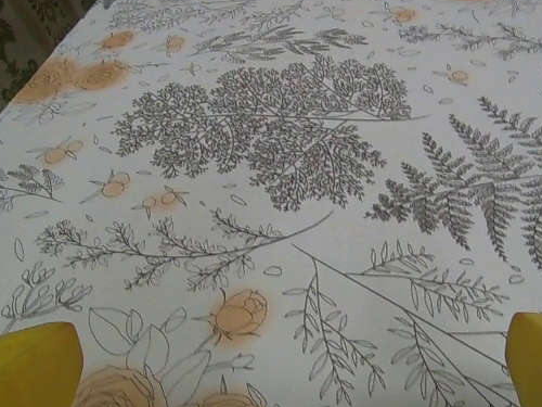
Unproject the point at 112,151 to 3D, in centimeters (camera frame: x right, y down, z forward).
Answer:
(-8.3, -2.7, 22.1)

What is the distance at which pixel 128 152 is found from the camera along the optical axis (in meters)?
0.219

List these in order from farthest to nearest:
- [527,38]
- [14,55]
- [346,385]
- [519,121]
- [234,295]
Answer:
[14,55], [527,38], [519,121], [234,295], [346,385]

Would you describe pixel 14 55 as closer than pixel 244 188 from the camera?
No

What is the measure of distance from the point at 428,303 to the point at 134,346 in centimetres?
10.6

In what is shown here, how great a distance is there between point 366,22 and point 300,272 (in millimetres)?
173

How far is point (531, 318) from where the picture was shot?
0.084m

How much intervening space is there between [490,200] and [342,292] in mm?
72

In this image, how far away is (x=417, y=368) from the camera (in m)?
0.136

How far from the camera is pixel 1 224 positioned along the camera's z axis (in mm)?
203

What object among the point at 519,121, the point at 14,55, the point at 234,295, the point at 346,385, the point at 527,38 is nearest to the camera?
the point at 346,385

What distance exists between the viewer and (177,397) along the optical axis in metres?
0.144

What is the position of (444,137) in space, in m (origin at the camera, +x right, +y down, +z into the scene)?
(0.080, -0.030, 0.191)

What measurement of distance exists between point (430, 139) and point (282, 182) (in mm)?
71

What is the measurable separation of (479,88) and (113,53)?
226mm

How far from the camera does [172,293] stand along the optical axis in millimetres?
167

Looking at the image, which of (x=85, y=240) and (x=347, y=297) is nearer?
(x=347, y=297)

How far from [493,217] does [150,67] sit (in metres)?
0.211

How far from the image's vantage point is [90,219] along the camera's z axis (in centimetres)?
19.6

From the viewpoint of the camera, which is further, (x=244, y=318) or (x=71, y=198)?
(x=71, y=198)

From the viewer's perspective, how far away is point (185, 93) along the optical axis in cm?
24.0

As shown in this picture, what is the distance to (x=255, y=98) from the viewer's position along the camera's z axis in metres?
0.228

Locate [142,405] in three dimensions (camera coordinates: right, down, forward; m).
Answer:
(-0.043, 0.067, 0.144)
